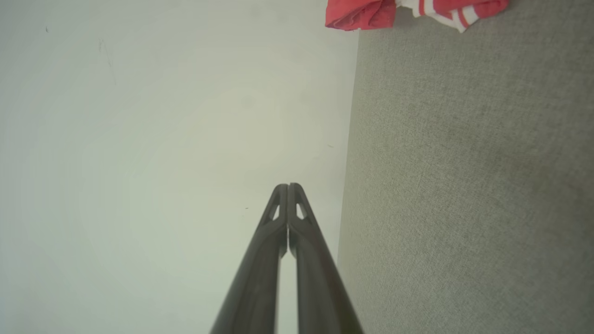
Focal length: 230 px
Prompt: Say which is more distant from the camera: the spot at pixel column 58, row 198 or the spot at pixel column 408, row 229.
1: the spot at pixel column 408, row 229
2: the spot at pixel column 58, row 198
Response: 2: the spot at pixel column 58, row 198

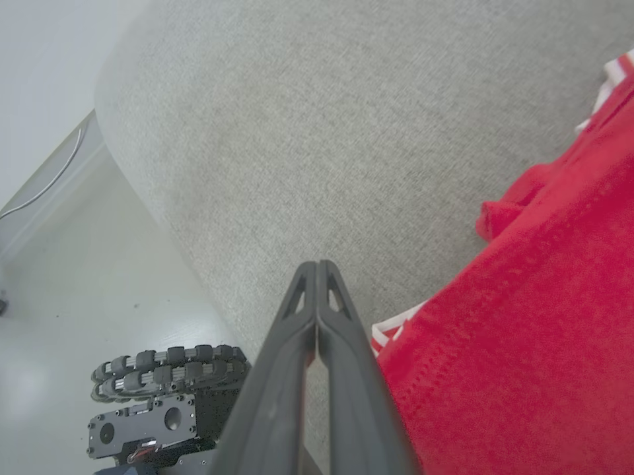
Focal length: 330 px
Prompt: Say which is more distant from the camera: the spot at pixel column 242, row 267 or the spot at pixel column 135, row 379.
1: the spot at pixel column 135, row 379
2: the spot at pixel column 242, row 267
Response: 1: the spot at pixel column 135, row 379

